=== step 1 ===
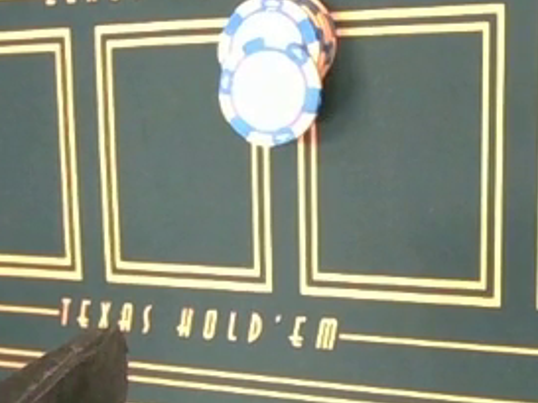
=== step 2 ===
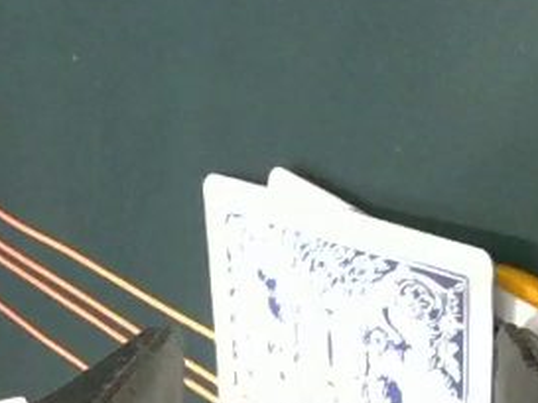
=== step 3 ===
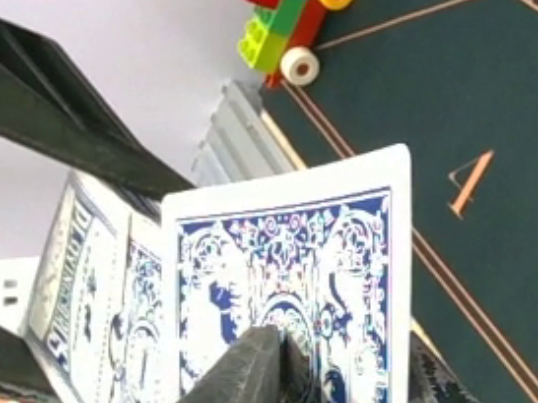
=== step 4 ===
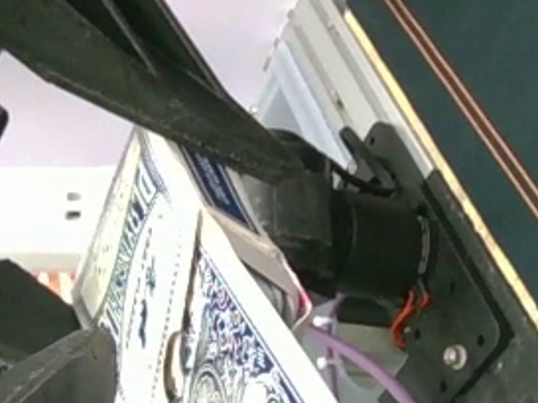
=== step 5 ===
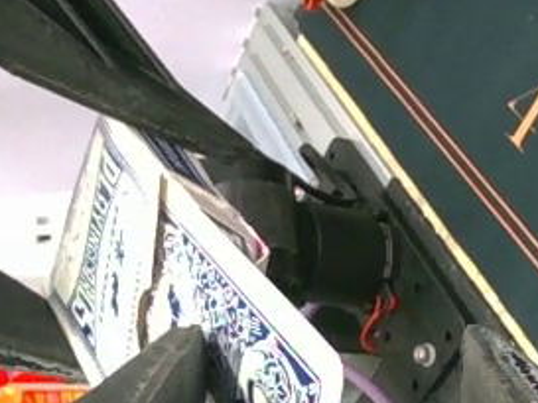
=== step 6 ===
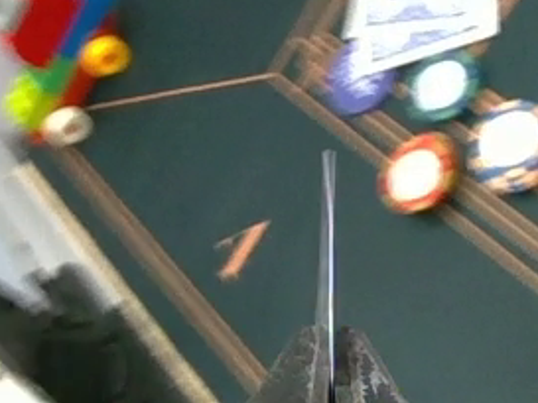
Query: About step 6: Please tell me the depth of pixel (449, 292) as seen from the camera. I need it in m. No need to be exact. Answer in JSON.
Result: {"answer_m": 0.45}
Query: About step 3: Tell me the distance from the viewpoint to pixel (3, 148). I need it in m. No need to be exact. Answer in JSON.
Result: {"answer_m": 0.76}
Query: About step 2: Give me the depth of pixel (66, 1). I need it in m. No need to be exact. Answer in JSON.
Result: {"answer_m": 0.25}
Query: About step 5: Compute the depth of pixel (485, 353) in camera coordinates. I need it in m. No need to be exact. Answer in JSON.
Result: {"answer_m": 0.12}
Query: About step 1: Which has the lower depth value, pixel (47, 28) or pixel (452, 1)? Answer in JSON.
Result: {"answer": "pixel (452, 1)"}
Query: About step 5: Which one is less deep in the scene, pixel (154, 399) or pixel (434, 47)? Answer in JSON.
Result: {"answer": "pixel (154, 399)"}
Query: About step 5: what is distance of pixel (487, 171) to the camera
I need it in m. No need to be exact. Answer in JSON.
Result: {"answer_m": 0.48}
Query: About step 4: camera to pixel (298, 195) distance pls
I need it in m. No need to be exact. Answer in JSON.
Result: {"answer_m": 0.45}
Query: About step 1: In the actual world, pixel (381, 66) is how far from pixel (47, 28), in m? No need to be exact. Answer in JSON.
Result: {"answer_m": 0.15}
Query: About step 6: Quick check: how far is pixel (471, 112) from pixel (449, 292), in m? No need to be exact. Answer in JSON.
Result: {"answer_m": 0.10}
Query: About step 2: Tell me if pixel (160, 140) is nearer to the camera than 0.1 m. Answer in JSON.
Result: {"answer": false}
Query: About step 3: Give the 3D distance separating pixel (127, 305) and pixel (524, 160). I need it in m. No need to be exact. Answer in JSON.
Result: {"answer_m": 0.31}
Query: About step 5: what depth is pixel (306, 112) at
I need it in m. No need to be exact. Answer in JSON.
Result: {"answer_m": 0.67}
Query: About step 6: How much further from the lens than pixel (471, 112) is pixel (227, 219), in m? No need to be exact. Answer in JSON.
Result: {"answer_m": 0.11}
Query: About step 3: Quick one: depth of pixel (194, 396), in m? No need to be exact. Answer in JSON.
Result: {"answer_m": 0.11}
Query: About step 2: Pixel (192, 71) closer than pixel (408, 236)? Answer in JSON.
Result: {"answer": false}
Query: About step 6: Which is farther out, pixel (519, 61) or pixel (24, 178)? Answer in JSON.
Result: {"answer": "pixel (24, 178)"}
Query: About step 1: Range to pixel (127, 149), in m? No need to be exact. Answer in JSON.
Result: {"answer_m": 0.37}
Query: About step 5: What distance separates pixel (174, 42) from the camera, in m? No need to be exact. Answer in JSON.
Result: {"answer_m": 0.75}
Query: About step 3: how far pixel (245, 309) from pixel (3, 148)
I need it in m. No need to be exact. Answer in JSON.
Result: {"answer_m": 0.65}
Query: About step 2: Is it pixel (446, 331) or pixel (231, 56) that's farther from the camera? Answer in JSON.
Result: {"answer": "pixel (231, 56)"}
